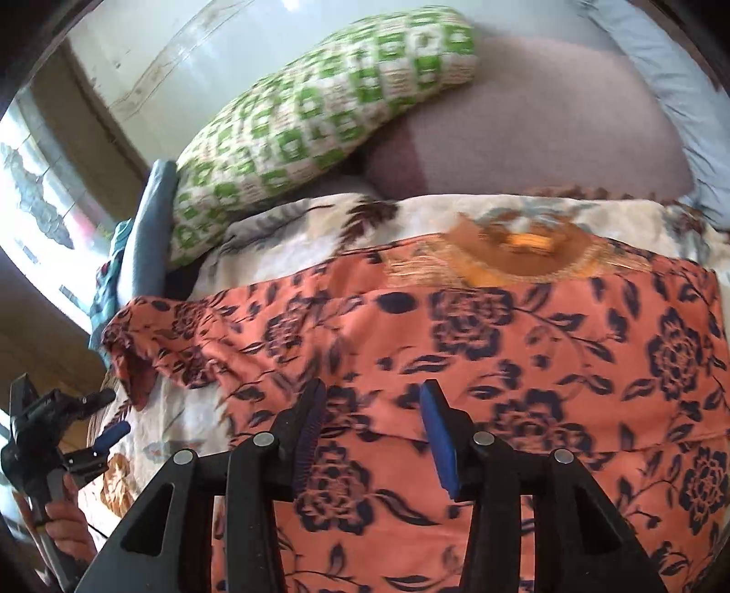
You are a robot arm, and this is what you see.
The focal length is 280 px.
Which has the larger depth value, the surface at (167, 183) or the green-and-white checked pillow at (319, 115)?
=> surface at (167, 183)
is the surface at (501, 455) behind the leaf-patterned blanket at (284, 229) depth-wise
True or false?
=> False.
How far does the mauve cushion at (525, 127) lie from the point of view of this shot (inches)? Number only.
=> 10.9
